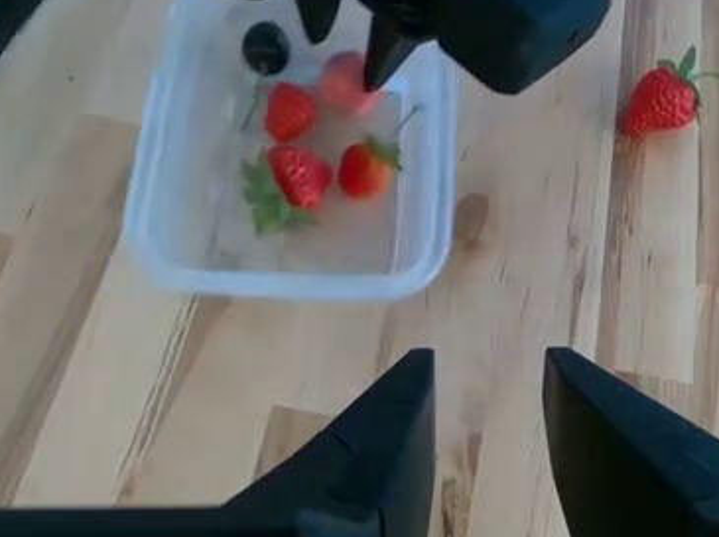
Hey, how wide's the red strawberry near 292,107? (in millimetres) Return JSON.
Answer:
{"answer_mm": 23}
If you stretched a string from the dark round berry near 264,46 straight to the red strawberry near 292,107, how long would it be? (in millimetres) Return JSON.
Answer:
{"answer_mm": 37}
Estimate the distance between the camera and the dark round berry near 264,46. (in millimetres) Return JSON.
Answer:
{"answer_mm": 310}
